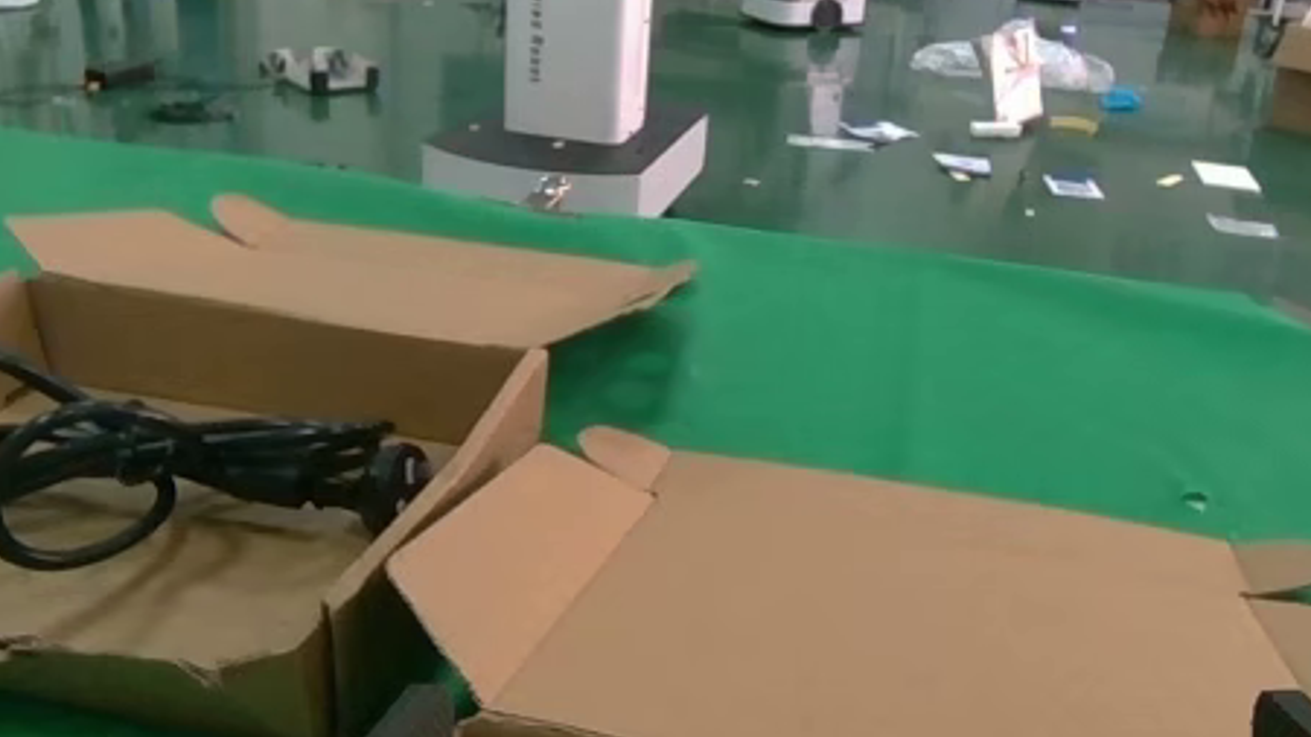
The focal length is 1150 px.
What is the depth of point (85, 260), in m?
0.53
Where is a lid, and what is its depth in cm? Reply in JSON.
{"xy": [348, 281], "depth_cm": 58.7}
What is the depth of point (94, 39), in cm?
430.8
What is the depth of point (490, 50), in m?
4.66
